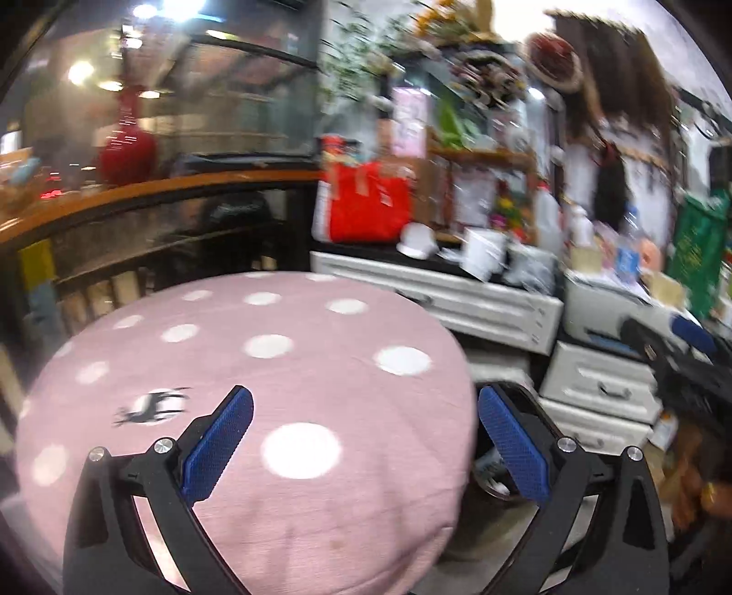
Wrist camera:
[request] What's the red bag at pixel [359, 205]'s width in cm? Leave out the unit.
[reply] 32.4
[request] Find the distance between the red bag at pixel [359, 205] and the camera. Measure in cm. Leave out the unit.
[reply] 84.0
